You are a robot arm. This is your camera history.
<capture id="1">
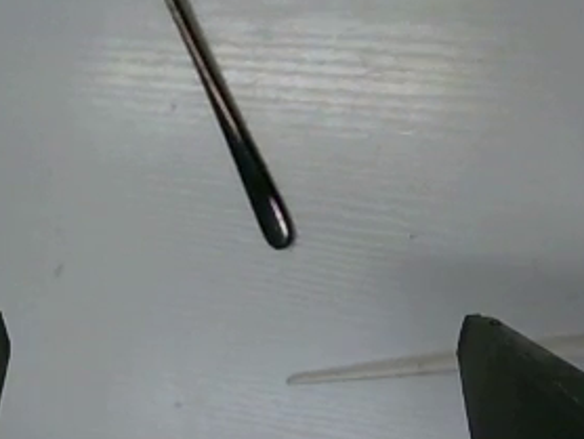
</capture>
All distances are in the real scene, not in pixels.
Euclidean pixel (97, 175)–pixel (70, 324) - 6.4 cm
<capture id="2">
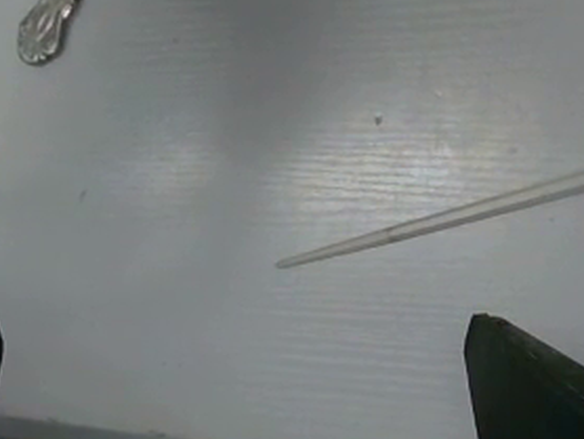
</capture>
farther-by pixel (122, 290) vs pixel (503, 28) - 6.8 cm
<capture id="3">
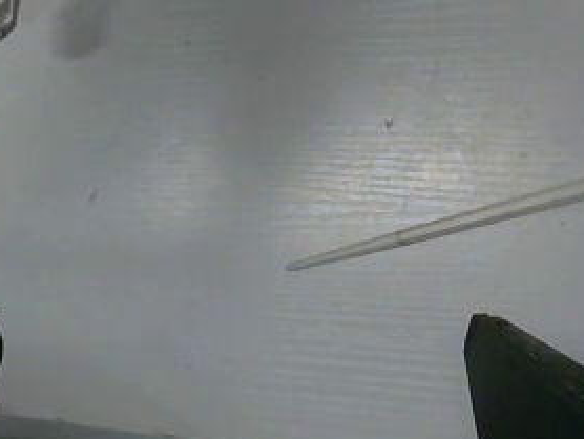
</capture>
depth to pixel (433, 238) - 31.7 cm
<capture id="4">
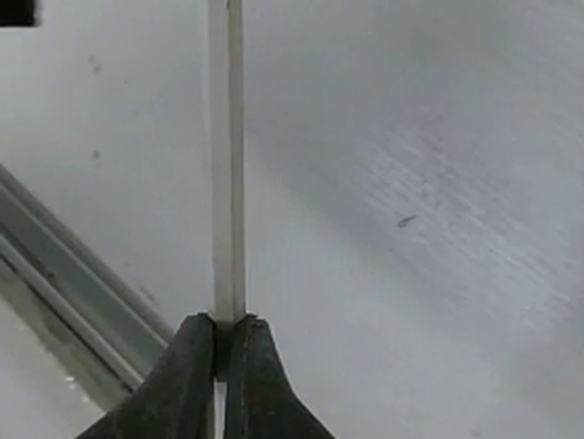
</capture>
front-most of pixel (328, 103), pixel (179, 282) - Pixel (328, 103)
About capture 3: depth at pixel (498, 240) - 30.7 cm
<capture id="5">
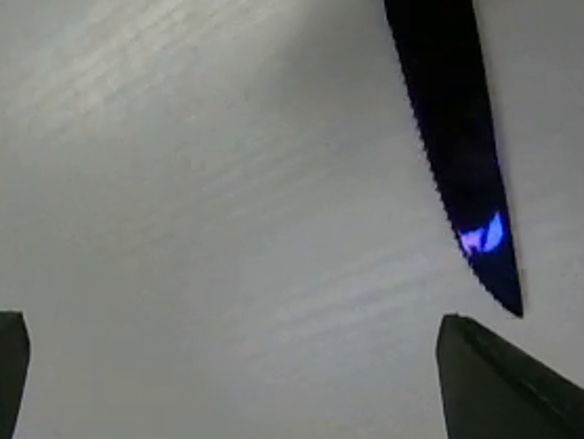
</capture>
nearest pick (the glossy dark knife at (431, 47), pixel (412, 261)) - The glossy dark knife at (431, 47)
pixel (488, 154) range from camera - 20.9 cm
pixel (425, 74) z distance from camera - 20.3 cm
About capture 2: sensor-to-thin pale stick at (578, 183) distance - 29.3 cm
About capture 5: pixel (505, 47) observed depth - 19.9 cm
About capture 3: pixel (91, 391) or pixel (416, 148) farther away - Pixel (91, 391)
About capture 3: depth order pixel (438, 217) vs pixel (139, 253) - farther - Pixel (139, 253)
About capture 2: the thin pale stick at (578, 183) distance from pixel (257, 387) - 15.1 cm
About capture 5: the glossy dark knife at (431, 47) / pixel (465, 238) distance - 5.2 cm
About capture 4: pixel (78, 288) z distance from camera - 39.6 cm
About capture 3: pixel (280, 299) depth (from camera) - 34.4 cm
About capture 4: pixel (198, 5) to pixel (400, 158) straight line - 10.2 cm
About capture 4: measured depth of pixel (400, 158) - 26.8 cm
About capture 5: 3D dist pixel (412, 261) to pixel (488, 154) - 3.9 cm
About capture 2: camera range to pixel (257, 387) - 34.5 cm
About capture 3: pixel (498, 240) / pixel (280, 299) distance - 9.3 cm
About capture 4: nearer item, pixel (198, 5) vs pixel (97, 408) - Pixel (198, 5)
